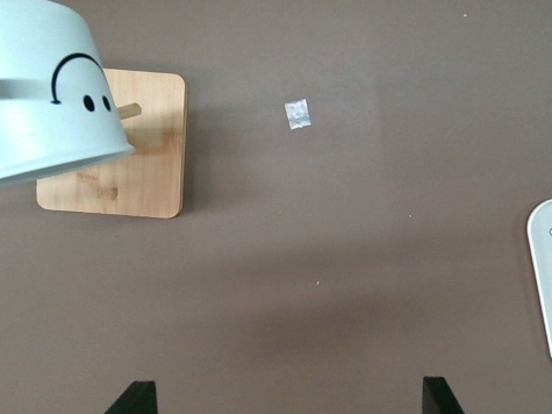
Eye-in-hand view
<question>how much do i slide the jaws over and up or down so they're lined up on the cup at (33, 87)
[m] Answer in JSON. Use signs: + is right and up.</question>
<answer>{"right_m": -0.136, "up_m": 0.123}</answer>
<question>How far is the small white scrap at (296, 113) from my fingertips (m)? Answer in JSON.</question>
<answer>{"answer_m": 0.392}</answer>
<question>How far does the hand have to reach forward to get level with the cup at (33, 87) (m)? Answer in JSON.</question>
<answer>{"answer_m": 0.073}</answer>
